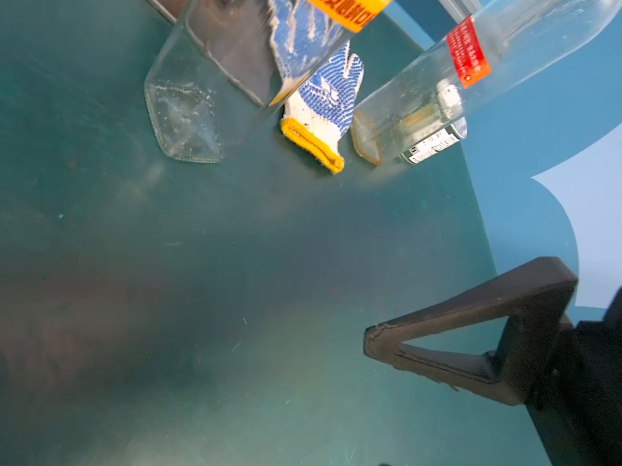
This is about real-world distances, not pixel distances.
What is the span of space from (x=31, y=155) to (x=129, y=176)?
0.05 meters

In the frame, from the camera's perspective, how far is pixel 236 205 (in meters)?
0.24

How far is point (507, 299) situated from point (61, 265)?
19.0 centimetres

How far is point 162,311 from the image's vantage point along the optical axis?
0.17 m

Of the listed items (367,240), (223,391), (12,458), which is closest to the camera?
(12,458)

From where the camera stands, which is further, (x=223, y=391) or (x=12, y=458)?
(x=223, y=391)

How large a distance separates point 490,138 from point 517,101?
62 mm

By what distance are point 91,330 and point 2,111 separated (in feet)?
0.34

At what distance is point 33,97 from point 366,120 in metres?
0.30

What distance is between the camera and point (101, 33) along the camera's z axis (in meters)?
0.20

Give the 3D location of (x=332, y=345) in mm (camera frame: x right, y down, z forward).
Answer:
(14, 83, 267)

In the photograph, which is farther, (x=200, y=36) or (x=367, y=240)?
(x=367, y=240)

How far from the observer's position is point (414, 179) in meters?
0.48

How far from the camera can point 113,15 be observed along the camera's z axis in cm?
21.0

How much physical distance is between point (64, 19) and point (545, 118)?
0.69 meters

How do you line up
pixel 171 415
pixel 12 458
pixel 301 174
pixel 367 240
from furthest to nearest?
pixel 367 240 → pixel 301 174 → pixel 171 415 → pixel 12 458

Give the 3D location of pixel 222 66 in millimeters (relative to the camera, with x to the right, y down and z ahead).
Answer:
(-43, -72, 167)

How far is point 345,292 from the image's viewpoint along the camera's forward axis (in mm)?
299

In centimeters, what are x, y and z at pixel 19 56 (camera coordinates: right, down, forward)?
(-14.4, -8.1, 15.9)

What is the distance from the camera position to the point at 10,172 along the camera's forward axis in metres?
0.14

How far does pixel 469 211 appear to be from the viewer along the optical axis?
2.013 ft

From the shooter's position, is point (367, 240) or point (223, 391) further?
point (367, 240)

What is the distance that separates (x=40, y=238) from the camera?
0.14m
